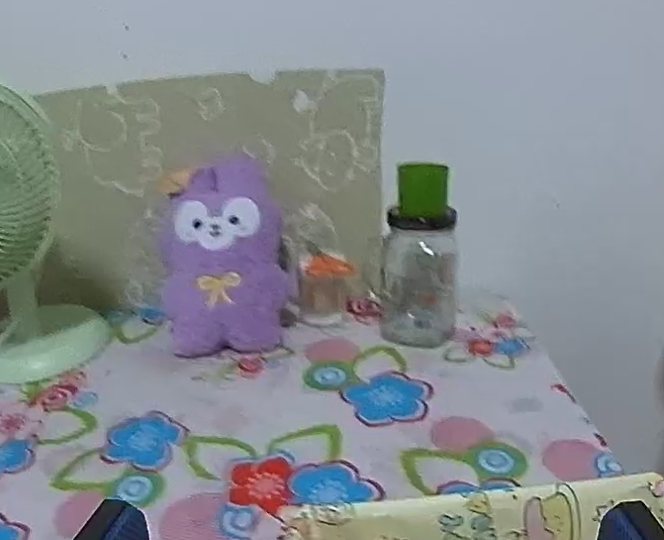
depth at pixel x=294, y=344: 65.0 cm.
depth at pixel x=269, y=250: 65.4 cm.
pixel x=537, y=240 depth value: 75.8 cm.
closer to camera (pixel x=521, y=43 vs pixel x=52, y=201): Pixel x=52, y=201.
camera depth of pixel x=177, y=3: 64.8 cm.
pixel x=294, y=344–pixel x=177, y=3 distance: 41.6 cm.
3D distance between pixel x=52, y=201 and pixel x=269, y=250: 23.6 cm.
